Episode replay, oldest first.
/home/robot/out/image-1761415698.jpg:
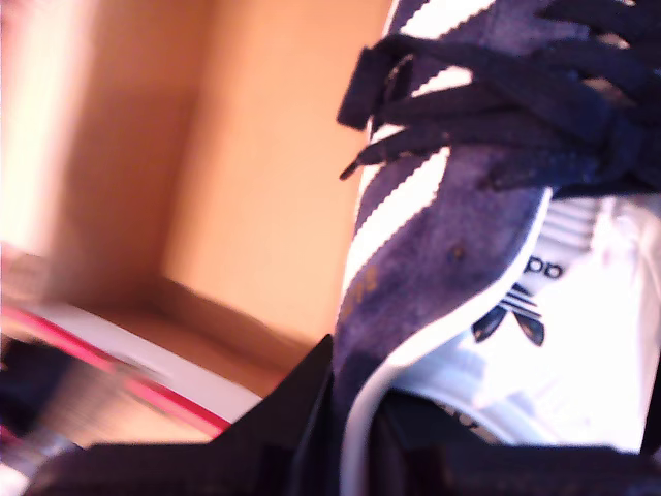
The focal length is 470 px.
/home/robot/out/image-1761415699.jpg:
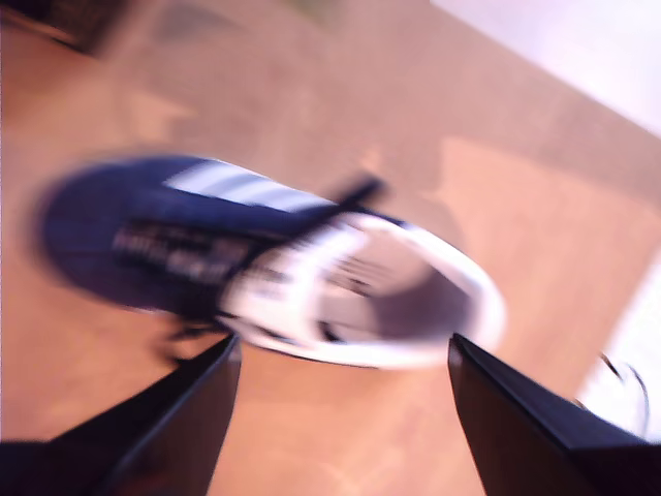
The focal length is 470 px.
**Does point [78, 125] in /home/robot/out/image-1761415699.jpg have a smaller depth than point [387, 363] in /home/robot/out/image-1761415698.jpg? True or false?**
false

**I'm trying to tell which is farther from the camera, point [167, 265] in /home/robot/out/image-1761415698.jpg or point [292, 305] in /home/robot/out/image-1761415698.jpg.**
point [167, 265] in /home/robot/out/image-1761415698.jpg

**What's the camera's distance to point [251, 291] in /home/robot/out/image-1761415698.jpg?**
356 millimeters

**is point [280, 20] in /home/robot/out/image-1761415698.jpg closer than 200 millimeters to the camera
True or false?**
false

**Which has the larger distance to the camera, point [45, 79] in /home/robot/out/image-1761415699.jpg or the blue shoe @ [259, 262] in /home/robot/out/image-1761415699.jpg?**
point [45, 79] in /home/robot/out/image-1761415699.jpg

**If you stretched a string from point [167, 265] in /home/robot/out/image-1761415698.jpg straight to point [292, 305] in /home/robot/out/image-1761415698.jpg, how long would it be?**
128 millimeters

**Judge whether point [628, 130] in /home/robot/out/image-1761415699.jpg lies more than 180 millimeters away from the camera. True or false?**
true

